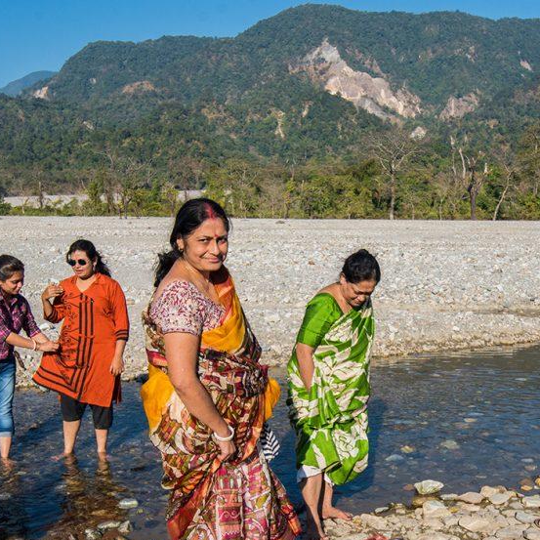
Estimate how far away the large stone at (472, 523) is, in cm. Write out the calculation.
Edge pixels: (459, 517), (487, 529)
Real size ≈ 19.3 cm
Size in the image = √((487 - 459)² + (529 - 517)²) = 30 px
Focal length ≈ 730 px
Depth = focal length × real size / size in the image = 730 × 19.3 / 30 = 469.6 cm
